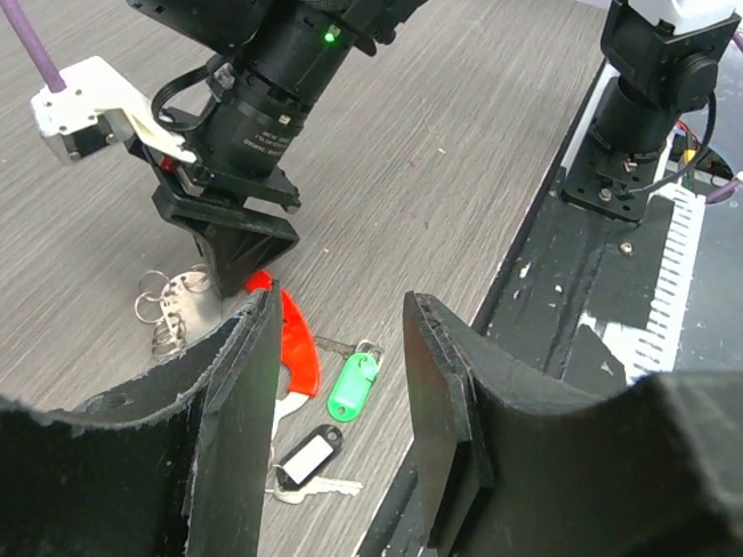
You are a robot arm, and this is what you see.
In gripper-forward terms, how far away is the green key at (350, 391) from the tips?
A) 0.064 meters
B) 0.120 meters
A
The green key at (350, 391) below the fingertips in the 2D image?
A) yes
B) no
A
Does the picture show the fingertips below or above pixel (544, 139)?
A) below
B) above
A
